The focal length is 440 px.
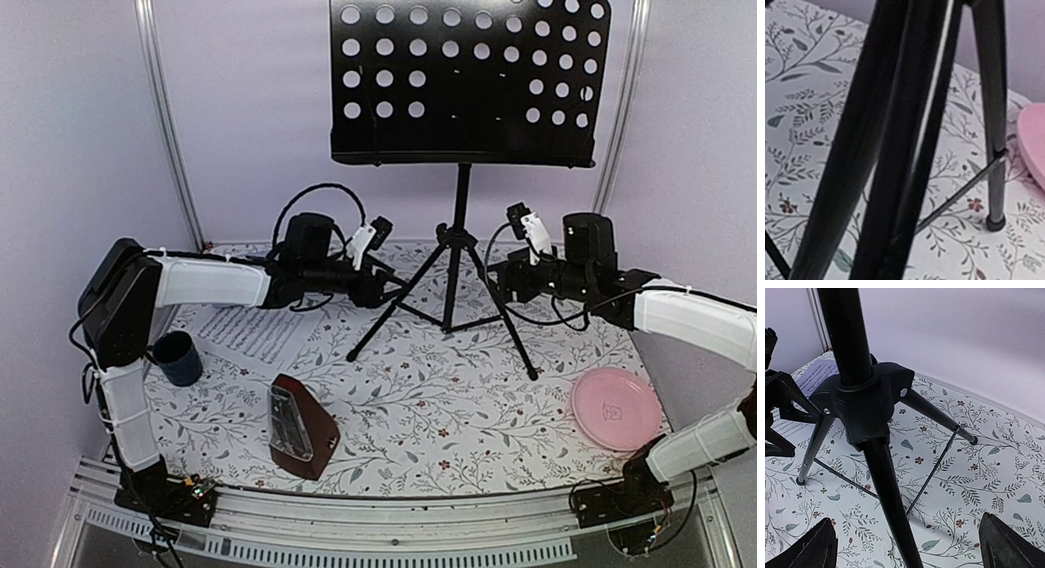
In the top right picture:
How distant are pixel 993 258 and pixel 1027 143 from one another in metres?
0.182

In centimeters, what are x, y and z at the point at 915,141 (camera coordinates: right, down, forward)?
(0.2, 0.0, 9.8)

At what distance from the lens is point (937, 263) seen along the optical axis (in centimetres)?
35.1

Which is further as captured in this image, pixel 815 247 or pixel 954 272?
pixel 954 272

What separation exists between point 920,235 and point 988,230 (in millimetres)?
73

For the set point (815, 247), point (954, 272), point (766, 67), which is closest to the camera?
point (815, 247)

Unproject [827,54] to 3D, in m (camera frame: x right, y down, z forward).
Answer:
(-0.094, -0.106, 0.531)

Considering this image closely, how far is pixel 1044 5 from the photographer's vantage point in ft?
1.962

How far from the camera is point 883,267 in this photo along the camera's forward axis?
0.321 feet

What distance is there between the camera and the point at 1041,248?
40.9 centimetres

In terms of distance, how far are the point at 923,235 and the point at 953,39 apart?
287mm

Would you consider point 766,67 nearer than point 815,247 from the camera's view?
No

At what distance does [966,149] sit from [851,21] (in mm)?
273

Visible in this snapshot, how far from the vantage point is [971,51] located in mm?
644

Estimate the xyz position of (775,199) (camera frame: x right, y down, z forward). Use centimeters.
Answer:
(-10.4, 4.8, 34.0)

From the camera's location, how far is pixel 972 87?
1.943ft

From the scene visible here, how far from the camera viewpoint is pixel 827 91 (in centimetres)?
47.2

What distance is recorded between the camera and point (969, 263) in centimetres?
36.3

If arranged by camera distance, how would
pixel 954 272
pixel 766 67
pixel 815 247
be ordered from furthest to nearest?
1. pixel 766 67
2. pixel 954 272
3. pixel 815 247

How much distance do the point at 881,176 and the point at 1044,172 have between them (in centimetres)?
39.7

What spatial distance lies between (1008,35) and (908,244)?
1.912 ft

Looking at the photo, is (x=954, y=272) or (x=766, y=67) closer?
(x=954, y=272)

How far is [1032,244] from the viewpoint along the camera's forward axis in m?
0.408
